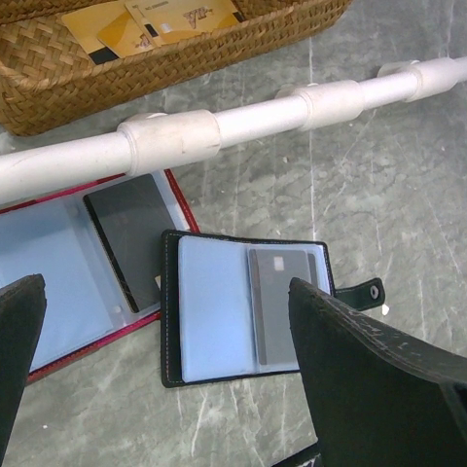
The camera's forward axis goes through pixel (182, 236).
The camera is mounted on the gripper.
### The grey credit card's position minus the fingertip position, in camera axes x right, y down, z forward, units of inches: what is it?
(3.1, 1.3, 6.6)

